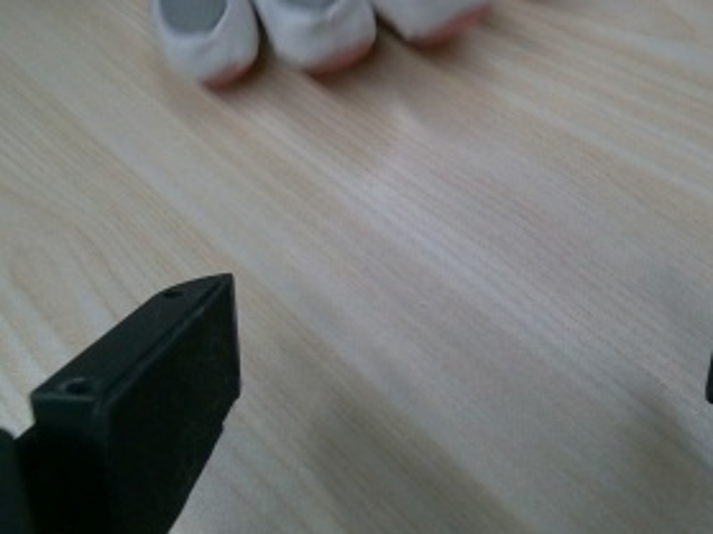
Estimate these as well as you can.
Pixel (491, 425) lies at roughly 111 mm from the camera.
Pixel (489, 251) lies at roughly 128 mm from the camera.
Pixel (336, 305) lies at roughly 129 mm from the camera.
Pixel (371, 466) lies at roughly 112 mm from the camera.
